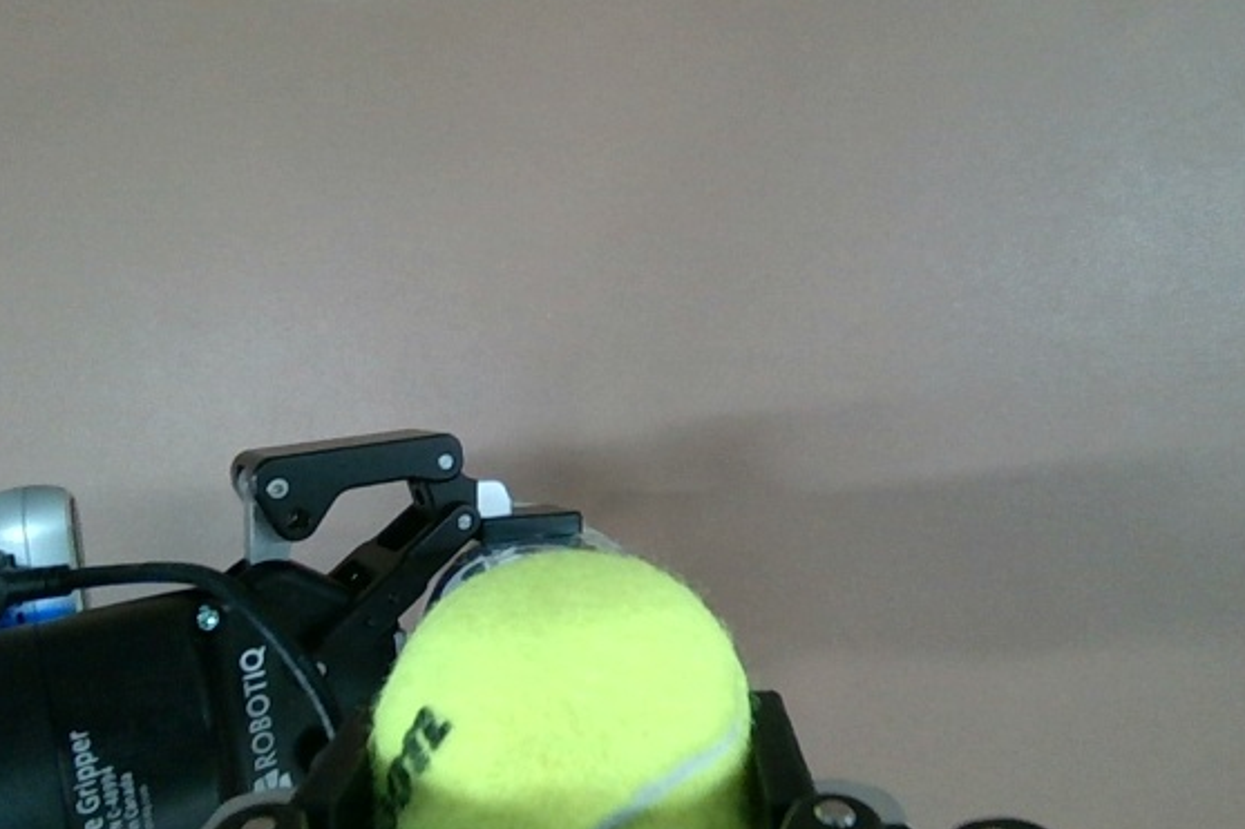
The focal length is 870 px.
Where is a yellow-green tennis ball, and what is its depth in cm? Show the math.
Position in the image: (564, 711)
Edges: (372, 748), (747, 748)
Size in the image = 747 - 372 = 375 px
Physical size: about 5.8 cm
Distance = focal length * physical size / size in the image = 870 * 5.8 / 375 = 13.5 cm
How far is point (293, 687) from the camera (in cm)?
22.2
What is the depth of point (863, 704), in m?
0.387
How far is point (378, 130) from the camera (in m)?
0.419
